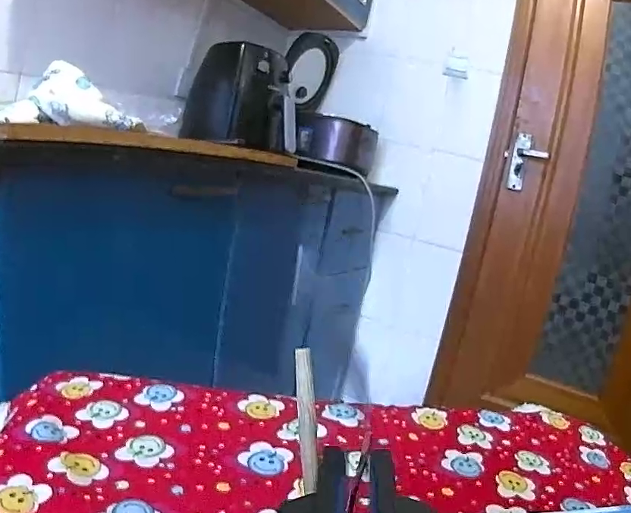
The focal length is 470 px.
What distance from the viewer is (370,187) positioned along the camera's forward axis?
1344 millimetres

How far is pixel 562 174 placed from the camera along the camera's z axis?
124.2 centimetres

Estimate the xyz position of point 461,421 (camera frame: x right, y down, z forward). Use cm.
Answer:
(13.7, 15.3, 40.6)

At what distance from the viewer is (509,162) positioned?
1.31 meters

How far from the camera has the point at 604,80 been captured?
3.813 feet

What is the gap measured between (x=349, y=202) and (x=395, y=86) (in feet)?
1.67

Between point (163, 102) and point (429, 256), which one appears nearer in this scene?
point (163, 102)

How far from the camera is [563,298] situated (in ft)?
4.16

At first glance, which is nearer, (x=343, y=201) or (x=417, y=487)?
(x=417, y=487)

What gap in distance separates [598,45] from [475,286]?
2.895ft

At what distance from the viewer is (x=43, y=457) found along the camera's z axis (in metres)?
0.25

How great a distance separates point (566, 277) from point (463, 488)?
115.8 cm

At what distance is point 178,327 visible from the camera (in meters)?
0.76

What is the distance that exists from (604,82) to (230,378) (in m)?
1.33

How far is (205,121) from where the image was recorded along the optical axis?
108.7 centimetres

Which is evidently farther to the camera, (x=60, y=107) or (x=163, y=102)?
(x=163, y=102)

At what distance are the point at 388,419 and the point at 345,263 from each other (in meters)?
0.94

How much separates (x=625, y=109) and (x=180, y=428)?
1.43 m

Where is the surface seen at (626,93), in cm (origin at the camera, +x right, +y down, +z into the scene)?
(90.7, -54.1, 113.5)

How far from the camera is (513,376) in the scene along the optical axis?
1.34m

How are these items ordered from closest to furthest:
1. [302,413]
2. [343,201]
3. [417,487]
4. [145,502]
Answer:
[302,413], [145,502], [417,487], [343,201]

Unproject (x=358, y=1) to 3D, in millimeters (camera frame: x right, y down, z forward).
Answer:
(118, -853, 1391)

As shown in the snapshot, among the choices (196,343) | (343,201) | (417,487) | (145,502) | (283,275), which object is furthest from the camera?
(343,201)
